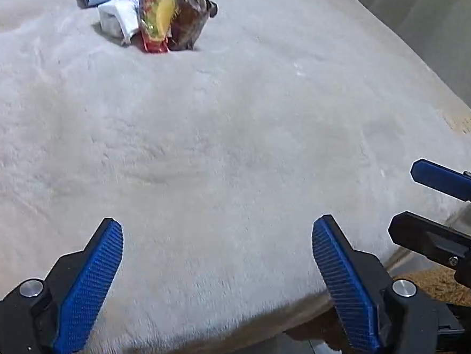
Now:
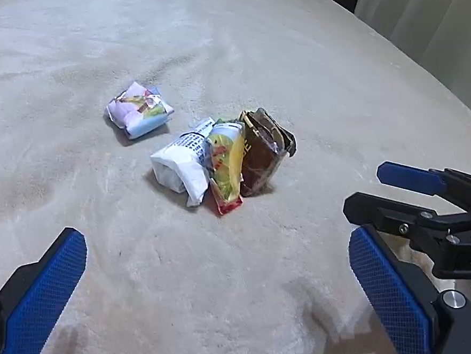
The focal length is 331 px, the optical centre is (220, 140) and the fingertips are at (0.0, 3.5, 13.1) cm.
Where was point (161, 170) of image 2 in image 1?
[105, 19]
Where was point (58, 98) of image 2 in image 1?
out of view
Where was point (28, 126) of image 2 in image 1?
out of view
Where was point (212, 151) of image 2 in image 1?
out of view
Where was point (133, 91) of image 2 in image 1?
out of view
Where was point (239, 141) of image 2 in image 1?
[169, 0]
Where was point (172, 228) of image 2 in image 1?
[104, 52]
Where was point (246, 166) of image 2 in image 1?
[175, 24]
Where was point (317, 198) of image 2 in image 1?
[235, 61]
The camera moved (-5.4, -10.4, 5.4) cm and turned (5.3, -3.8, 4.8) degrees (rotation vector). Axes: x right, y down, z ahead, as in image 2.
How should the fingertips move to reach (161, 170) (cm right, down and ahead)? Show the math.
Match in image 1: (105, 19)
Lens distortion: too large to triangulate
Depth by eye ≈ 24.8 cm
Right of the camera = (x - centre x) × depth / focal length = (161 - 220) × 24.8 / 331 = -4.4 cm
Down from the camera = (y - centre y) × depth / focal length = (170 - 140) × 24.8 / 331 = 2.2 cm
Offset = (right, down, depth) - fingertips = (-4.4, 2.2, 24.8) - (0.0, 3.5, 13.1) = (-4.4, -1.3, 11.7) cm
If I closed now, would that point be between the fingertips? no
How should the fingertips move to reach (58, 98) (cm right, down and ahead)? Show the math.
Match in image 1: out of view, so can't triangulate
Depth by eye ≈ 27.9 cm
Right of the camera ≈ -15.0 cm
Down from the camera ≈ -3.9 cm
Offset = (right, down, depth) - fingertips = (-15.0, -3.9, 27.9) - (0.0, 3.5, 13.1) = (-15.0, -7.4, 14.8) cm
If I closed now, would that point be between the fingertips? no
